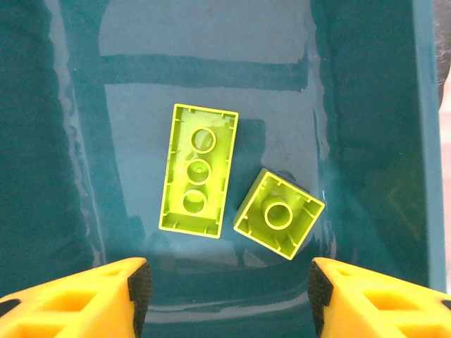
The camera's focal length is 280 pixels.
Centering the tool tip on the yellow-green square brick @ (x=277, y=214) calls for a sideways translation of 24 mm to the right.
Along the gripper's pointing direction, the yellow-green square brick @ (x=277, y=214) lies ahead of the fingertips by 43 mm.
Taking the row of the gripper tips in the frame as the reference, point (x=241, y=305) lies below it.
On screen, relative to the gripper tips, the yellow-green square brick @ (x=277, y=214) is higher.
